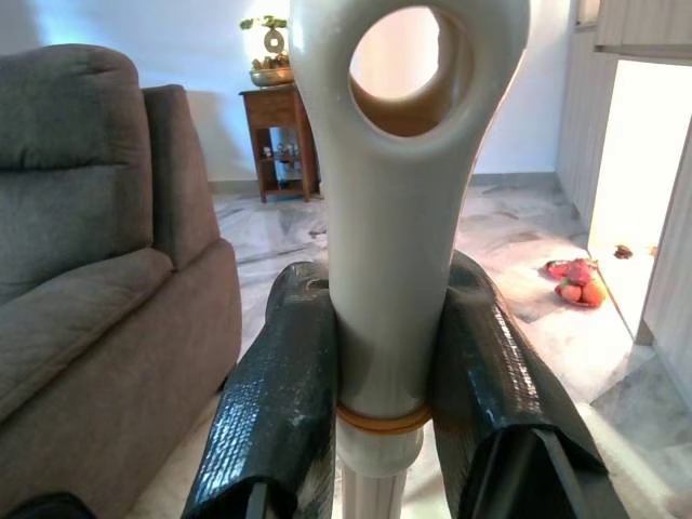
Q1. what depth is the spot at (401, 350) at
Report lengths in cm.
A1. 7.8

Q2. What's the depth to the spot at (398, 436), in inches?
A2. 3.6

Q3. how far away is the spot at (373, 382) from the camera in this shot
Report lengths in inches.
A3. 3.2

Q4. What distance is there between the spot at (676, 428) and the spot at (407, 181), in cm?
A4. 123.2

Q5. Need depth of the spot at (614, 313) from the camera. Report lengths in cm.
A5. 137.8

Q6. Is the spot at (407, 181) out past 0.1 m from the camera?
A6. no

